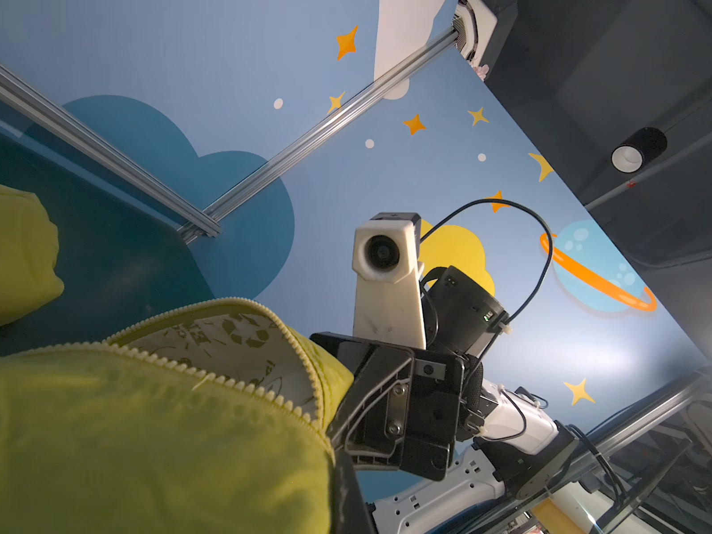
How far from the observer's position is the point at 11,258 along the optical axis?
0.791ft

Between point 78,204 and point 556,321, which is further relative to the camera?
point 556,321

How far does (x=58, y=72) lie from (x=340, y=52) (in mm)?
511

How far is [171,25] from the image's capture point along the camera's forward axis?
445 mm

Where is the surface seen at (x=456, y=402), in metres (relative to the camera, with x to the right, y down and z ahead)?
(0.060, 0.077, 0.180)

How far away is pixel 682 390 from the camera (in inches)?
31.00

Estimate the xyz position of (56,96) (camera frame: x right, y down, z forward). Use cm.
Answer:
(-42.7, -22.7, 40.9)

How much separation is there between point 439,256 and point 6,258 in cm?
79.6

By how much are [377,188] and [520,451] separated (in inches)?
25.14

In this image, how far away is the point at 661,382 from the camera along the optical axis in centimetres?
80.4

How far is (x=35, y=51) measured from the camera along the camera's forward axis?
0.365m

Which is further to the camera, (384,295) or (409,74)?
(409,74)

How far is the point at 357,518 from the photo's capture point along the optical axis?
0.063m

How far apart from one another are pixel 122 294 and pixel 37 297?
17.9 centimetres

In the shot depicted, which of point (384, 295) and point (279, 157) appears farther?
point (279, 157)

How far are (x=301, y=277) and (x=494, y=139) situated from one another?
635 millimetres

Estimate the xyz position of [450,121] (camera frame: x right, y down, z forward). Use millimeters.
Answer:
(255, -370, 883)

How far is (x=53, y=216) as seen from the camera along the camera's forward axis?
39.4cm

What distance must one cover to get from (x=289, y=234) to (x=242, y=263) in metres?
0.150

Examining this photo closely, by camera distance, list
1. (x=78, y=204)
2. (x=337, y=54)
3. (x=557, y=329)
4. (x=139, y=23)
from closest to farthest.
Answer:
1. (x=139, y=23)
2. (x=78, y=204)
3. (x=337, y=54)
4. (x=557, y=329)

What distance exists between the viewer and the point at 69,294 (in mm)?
340

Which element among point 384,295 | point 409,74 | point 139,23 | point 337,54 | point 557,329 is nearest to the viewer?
point 384,295

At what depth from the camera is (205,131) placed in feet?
2.023
